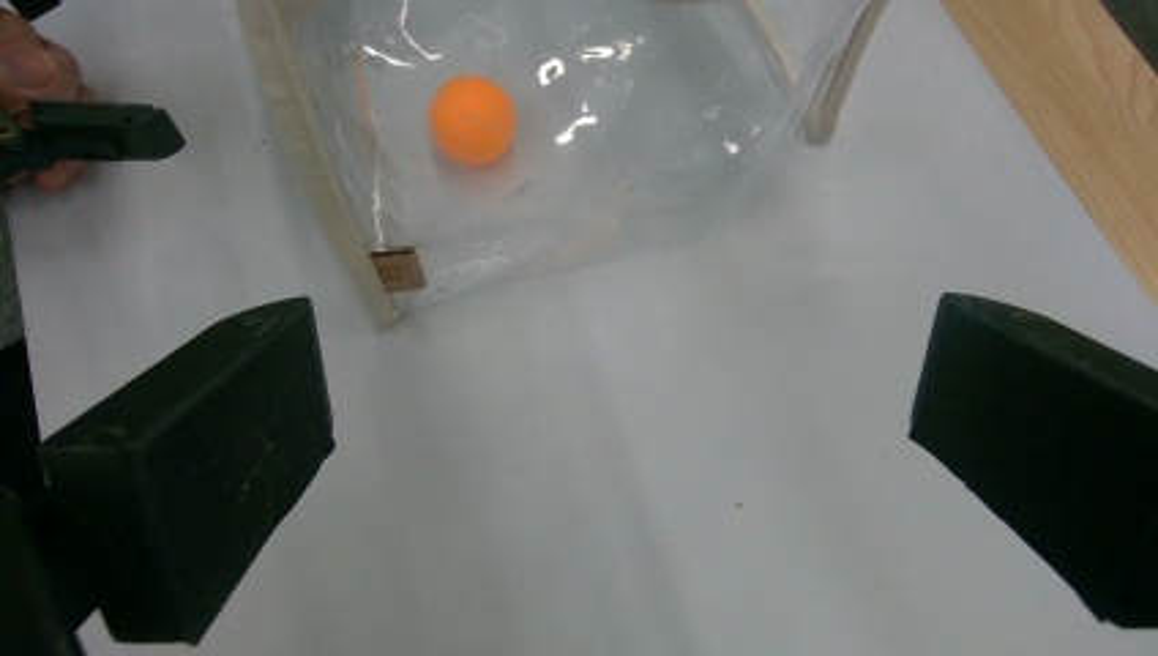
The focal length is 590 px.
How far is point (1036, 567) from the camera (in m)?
0.24
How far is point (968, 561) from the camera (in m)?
0.24
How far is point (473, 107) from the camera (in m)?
0.27
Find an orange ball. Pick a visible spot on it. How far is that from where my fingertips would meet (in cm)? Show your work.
Where the fingertips would meet: at (624, 373), depth ≈ 11.2 cm
Orange ball: at (471, 107), depth ≈ 27.4 cm
Forward = object depth − fingertip depth = 27.4 − 11.2 = 16.2 cm
Right of the fingertips ≈ -5.8 cm
Down from the fingertips ≈ -11.1 cm
Total distance = √(forward² + right² + down²) = √(16.2² + (-5.8)² + (-11.1)²) = 20.5 cm
